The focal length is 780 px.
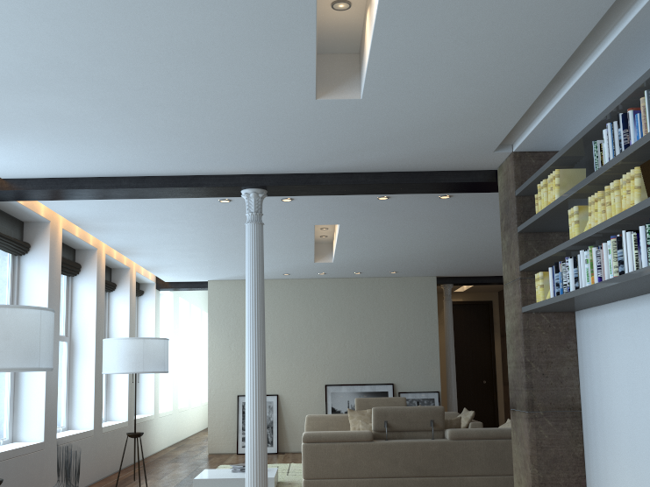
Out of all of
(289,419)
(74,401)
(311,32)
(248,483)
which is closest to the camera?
(311,32)

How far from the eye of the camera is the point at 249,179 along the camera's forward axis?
6.58m

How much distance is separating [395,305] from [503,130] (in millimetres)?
8281

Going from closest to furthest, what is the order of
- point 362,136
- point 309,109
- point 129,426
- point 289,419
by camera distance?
point 309,109
point 362,136
point 129,426
point 289,419

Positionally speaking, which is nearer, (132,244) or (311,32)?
(311,32)

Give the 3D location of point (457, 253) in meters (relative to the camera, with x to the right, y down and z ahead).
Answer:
(1.90, 0.15, 11.19)

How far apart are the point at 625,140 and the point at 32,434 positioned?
21.4 feet

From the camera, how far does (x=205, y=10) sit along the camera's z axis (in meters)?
3.65

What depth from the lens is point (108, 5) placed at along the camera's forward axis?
3.58m

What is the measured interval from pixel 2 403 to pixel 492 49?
6.06 meters

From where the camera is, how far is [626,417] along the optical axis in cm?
494

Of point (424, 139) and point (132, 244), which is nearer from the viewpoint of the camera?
point (424, 139)

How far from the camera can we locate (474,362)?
16.5 meters

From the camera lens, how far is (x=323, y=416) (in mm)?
11778

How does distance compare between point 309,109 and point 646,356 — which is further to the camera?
point 309,109

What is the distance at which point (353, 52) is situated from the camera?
4.89 m

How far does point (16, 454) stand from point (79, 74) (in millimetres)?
4341

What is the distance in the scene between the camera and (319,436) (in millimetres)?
8208

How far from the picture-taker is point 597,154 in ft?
14.5

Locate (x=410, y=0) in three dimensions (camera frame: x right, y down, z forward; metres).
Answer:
(0.39, -1.11, 3.60)

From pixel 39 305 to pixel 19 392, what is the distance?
36.7 inches

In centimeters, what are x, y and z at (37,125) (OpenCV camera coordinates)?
(-193, -79, 522)

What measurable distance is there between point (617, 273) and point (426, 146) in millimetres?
2092
